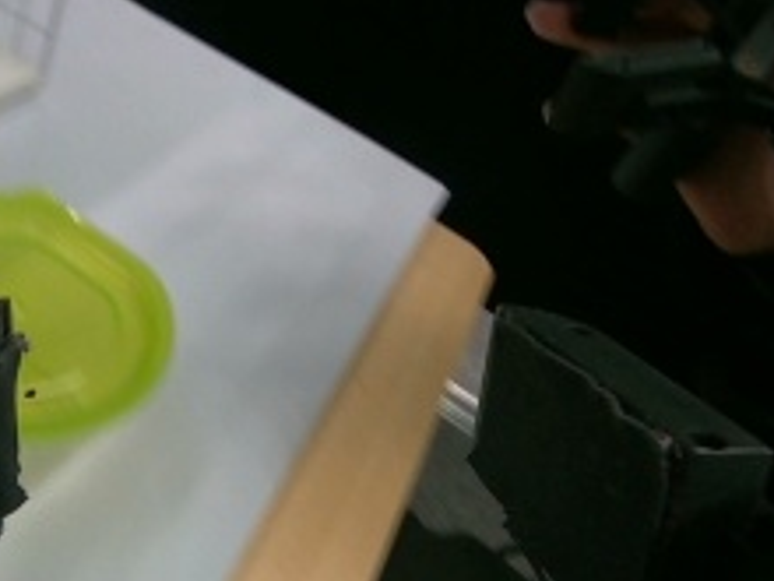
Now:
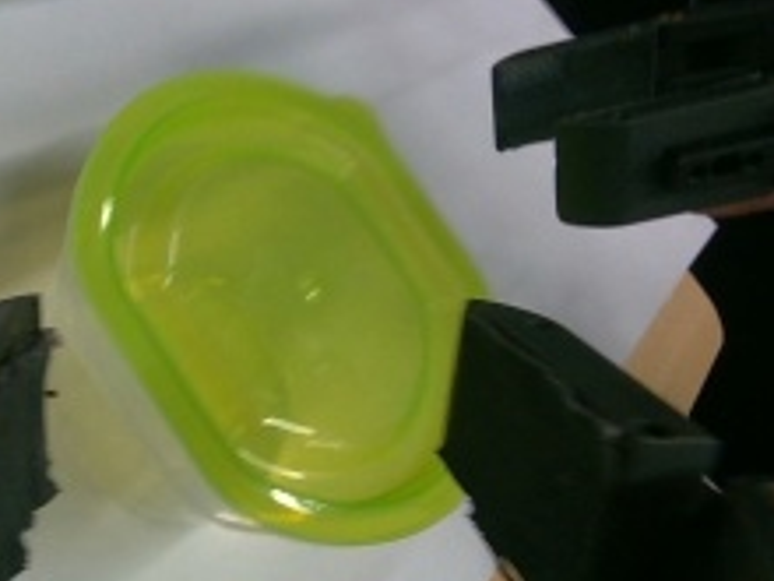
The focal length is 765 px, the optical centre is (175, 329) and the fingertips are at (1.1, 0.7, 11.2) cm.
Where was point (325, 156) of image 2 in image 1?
[14, 229]
